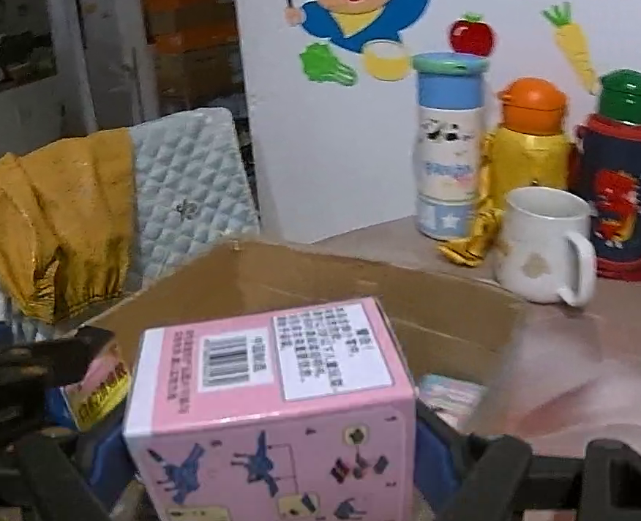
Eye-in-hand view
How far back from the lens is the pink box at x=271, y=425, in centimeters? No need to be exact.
10 centimeters.

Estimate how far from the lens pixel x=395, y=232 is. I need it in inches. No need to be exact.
23 inches.

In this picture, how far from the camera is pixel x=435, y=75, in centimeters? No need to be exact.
48 centimeters.

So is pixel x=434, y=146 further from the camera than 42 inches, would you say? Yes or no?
No.

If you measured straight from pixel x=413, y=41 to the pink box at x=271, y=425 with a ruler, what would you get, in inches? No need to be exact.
22 inches.

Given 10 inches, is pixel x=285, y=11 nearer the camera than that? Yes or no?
No.

